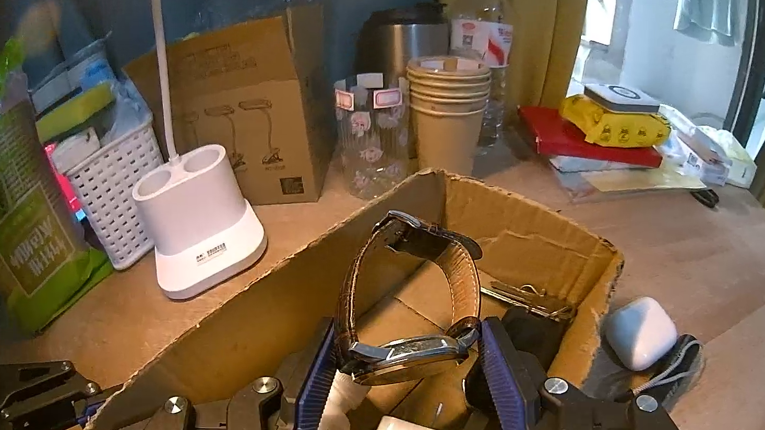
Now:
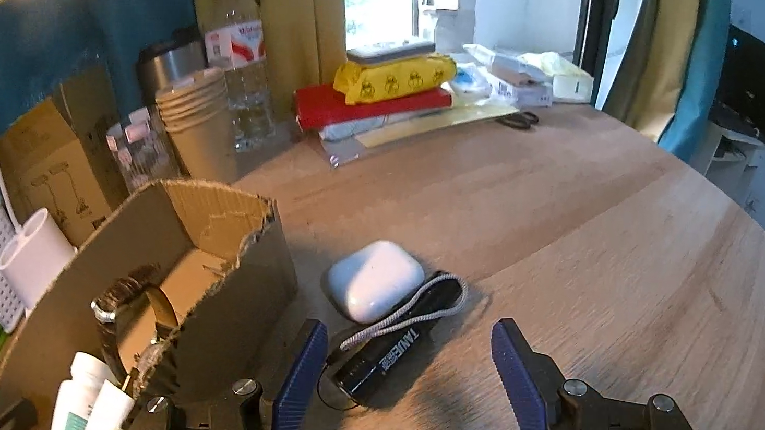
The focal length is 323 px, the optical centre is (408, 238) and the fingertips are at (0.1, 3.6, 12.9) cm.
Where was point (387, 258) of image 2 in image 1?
[657, 316]
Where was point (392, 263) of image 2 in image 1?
[661, 321]
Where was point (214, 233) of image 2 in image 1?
[495, 248]
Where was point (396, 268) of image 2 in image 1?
[664, 326]
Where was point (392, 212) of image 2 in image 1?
[633, 266]
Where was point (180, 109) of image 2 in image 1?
[444, 94]
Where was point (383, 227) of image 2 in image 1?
[632, 279]
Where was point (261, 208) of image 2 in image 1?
[596, 250]
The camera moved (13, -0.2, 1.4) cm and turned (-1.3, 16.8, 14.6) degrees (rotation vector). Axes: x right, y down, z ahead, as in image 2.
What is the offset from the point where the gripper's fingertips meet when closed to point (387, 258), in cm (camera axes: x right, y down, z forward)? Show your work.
In image 1: (657, 316)
Lens distortion: too large to triangulate
Depth by eye ~ 18.9 cm
Right of the camera = (x - centre x) * depth / focal length = (387 - 408) * 18.9 / 323 = -1.2 cm
Down from the camera = (y - centre y) * depth / focal length = (258 - 238) * 18.9 / 323 = 1.2 cm
From the fingertips = (right, down, depth) - fingertips = (-1.2, 1.2, 18.9) - (0.1, 3.6, 12.9) = (-1.3, -2.4, 6.0) cm
Between the fingers? no
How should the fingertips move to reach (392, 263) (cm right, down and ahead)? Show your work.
In image 1: (661, 321)
Lens distortion: too large to triangulate
Depth by eye ~ 18.6 cm
Right of the camera = (x - centre x) * depth / focal length = (392 - 408) * 18.6 / 323 = -0.9 cm
Down from the camera = (y - centre y) * depth / focal length = (263 - 238) * 18.6 / 323 = 1.4 cm
From the fingertips = (right, down, depth) - fingertips = (-0.9, 1.4, 18.6) - (0.1, 3.6, 12.9) = (-1.0, -2.2, 5.7) cm
Between the fingers? no
